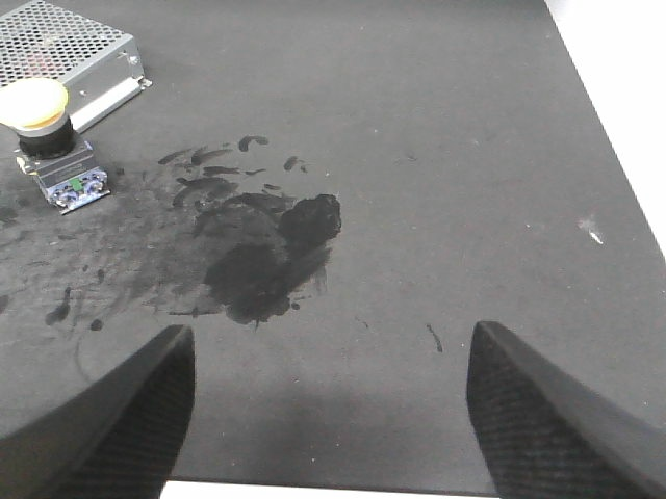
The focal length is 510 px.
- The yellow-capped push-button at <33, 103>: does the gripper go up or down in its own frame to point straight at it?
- Up.
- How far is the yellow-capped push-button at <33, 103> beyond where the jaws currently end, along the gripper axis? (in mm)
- 188 millimetres.
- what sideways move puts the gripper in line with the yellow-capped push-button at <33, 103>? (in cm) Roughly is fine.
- 16 centimetres left.
